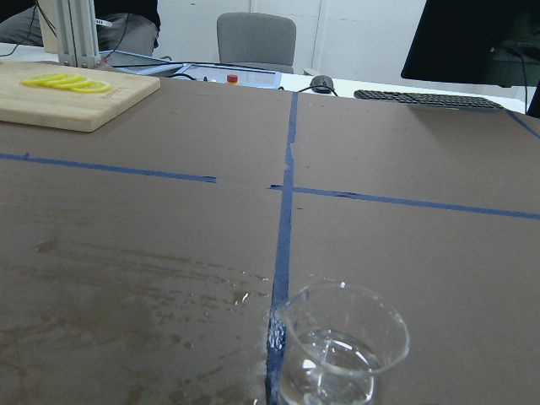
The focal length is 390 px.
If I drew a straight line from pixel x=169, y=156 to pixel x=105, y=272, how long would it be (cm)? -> approx. 19.9 centimeters
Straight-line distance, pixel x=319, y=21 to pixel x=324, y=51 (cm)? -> approx. 17.7 centimeters
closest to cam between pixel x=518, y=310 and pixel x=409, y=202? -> pixel x=518, y=310
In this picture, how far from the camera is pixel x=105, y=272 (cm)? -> approx. 25.9 centimeters
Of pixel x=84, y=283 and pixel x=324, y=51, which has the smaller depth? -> pixel x=84, y=283
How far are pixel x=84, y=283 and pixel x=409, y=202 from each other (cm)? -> approx. 30.0 centimeters
